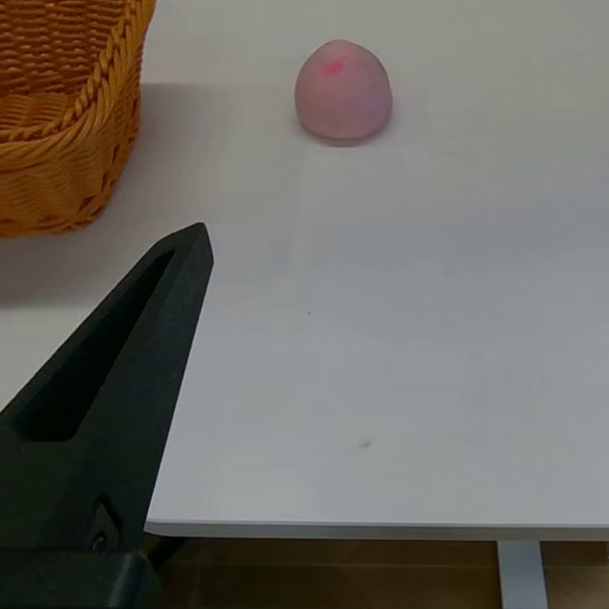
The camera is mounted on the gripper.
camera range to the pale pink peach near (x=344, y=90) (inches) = 15
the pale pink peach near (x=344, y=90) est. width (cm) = 6
